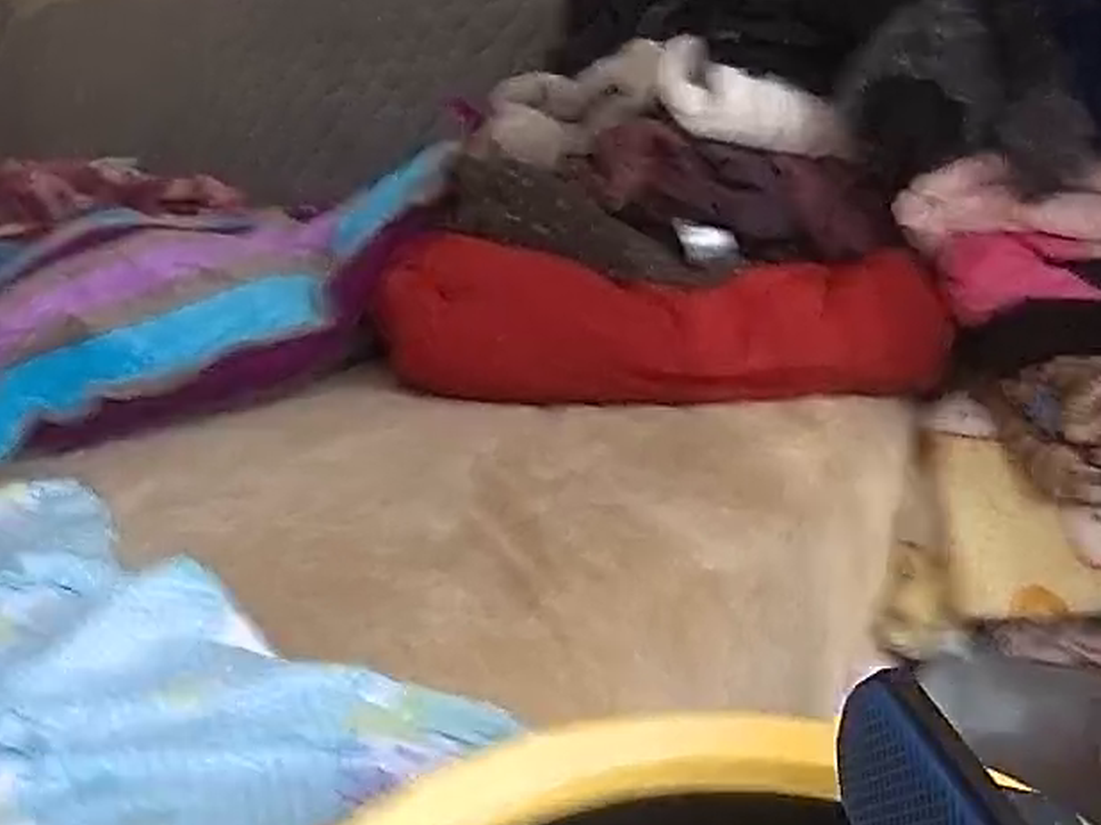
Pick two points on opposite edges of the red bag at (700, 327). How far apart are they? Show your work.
True span ≈ 52.3 cm
Opposite edges: (374, 314), (951, 337)
Span in pixels = √((951 - 374)² + (337 - 314)²) = 577 px
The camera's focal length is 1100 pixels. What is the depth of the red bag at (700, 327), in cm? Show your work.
Distance from the camera = focal length × true span / span in pixels = 1100 × 52.3 / 577 = 99.7 cm
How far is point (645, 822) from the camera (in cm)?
35.6
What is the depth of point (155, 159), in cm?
204.5
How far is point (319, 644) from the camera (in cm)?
54.0
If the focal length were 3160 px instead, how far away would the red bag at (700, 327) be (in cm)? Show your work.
Distance from the camera = focal length × true span / span in pixels = 3160 × 52.3 / 577 = 286.4 cm
